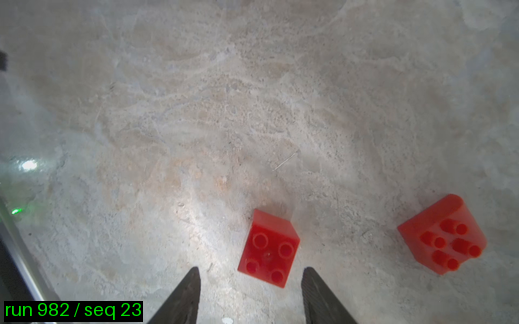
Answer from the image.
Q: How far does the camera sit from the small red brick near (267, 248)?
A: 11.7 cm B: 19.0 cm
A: A: 11.7 cm
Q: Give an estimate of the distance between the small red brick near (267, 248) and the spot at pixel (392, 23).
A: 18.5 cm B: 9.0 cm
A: A: 18.5 cm
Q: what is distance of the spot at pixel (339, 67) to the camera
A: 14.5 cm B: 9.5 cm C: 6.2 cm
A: A: 14.5 cm
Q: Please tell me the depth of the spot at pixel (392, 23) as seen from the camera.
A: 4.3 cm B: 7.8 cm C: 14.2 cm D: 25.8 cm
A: C: 14.2 cm
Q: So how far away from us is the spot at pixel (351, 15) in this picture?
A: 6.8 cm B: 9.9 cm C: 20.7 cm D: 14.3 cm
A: D: 14.3 cm
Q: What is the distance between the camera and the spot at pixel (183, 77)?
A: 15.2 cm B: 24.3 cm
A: A: 15.2 cm
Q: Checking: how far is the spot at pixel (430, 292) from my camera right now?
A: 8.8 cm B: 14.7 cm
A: B: 14.7 cm
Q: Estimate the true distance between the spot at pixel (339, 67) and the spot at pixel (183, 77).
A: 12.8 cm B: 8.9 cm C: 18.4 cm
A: A: 12.8 cm
